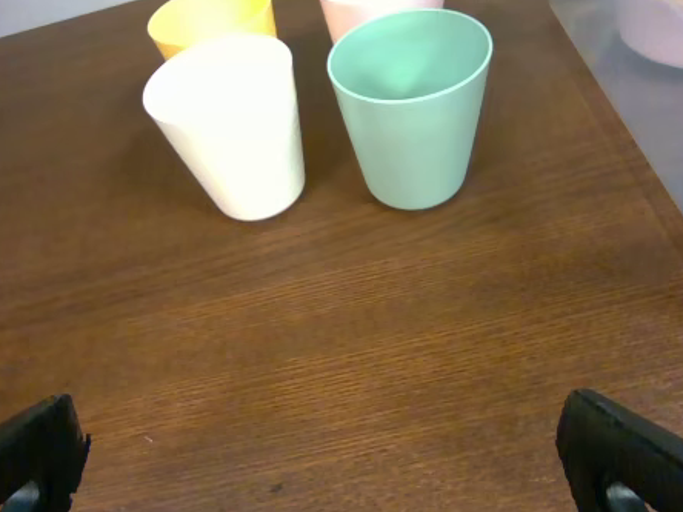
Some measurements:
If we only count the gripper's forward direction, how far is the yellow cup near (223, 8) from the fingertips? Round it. Looks like 29 cm.
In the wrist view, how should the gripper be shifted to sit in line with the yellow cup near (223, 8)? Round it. Roughly 7 cm left and 7 cm up.
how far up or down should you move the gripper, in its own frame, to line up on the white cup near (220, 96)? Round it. About 2 cm up.
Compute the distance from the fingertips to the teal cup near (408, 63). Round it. It measures 23 cm.
